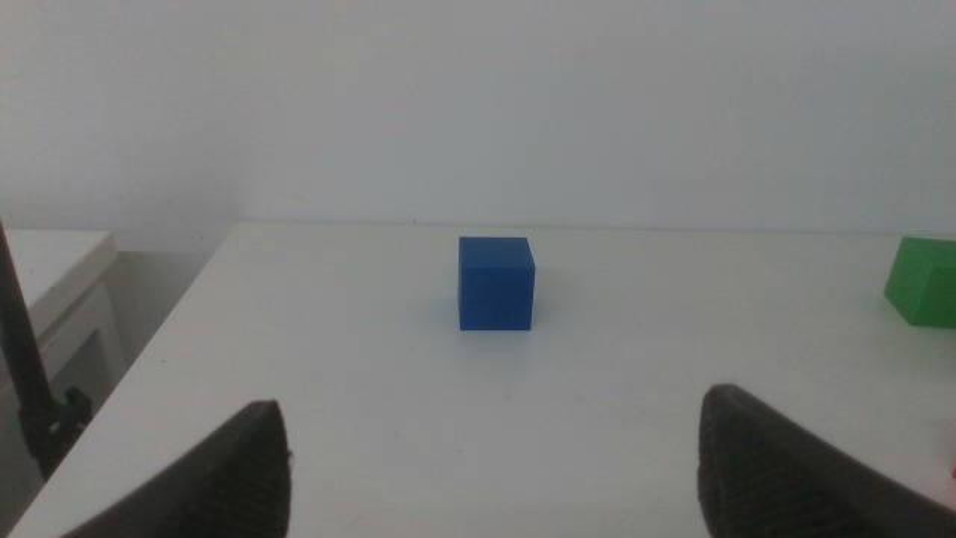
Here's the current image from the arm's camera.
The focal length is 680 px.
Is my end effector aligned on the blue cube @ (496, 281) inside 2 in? Nope
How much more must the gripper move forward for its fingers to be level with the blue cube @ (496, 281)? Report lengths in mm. Moving straight along its axis, the tool tip reaches the level of the blue cube @ (496, 281) after 334 mm.
